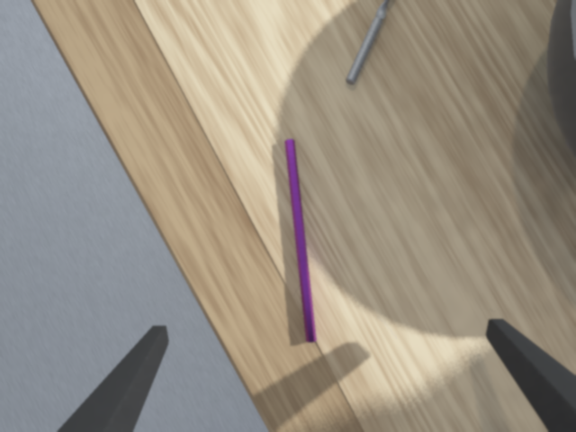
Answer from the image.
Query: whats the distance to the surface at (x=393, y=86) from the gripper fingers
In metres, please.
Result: 0.104
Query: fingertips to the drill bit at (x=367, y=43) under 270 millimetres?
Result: yes
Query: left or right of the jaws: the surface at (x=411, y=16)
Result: right
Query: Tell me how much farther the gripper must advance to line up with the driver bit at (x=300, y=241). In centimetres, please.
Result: 3.0
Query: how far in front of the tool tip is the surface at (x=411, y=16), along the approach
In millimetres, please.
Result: 77
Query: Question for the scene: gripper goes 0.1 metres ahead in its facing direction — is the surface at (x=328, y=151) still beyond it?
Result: no
